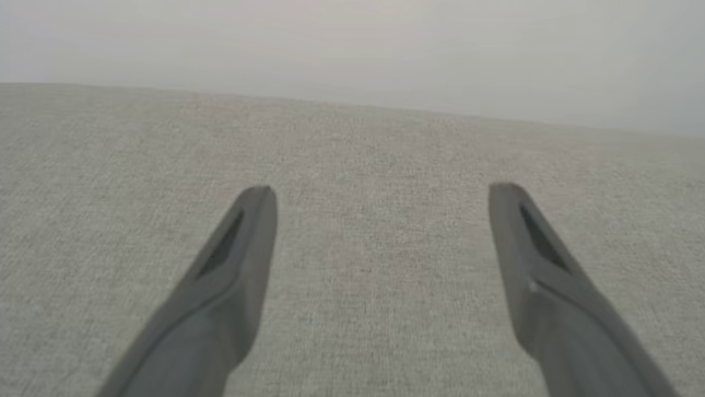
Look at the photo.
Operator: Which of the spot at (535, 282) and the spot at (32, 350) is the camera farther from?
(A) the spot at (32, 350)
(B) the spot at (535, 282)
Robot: (A) the spot at (32, 350)
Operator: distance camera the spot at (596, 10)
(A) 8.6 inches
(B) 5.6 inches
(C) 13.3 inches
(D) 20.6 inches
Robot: (D) 20.6 inches
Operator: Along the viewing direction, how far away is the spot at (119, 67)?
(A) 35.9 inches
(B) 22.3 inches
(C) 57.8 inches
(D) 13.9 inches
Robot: (B) 22.3 inches
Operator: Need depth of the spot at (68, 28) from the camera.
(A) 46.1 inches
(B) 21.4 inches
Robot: (B) 21.4 inches
